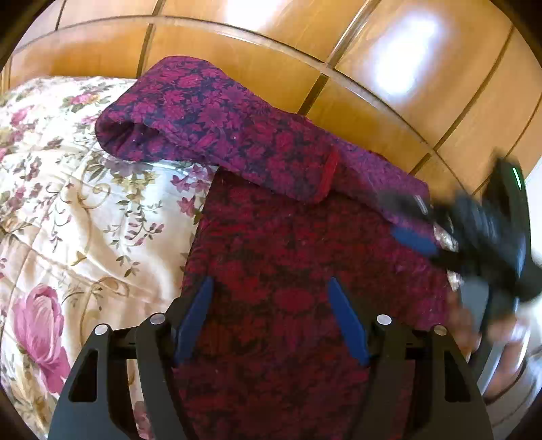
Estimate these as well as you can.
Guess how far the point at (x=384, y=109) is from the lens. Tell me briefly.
From where the picture was taken, the point at (x=384, y=109) is about 38.5cm away.

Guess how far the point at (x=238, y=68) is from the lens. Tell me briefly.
From where the picture was taken, the point at (x=238, y=68) is about 33.4cm away.

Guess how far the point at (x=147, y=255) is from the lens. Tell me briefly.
From where the picture was taken, the point at (x=147, y=255) is about 13.2cm away.

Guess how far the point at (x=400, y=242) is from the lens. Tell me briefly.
From where the picture was taken, the point at (x=400, y=242) is about 23.0cm away.

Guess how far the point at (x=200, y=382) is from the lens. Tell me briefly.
From where the picture was taken, the point at (x=200, y=382) is about 8.6cm away.

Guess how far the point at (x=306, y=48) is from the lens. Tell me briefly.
From where the picture was taken, the point at (x=306, y=48) is about 29.7cm away.

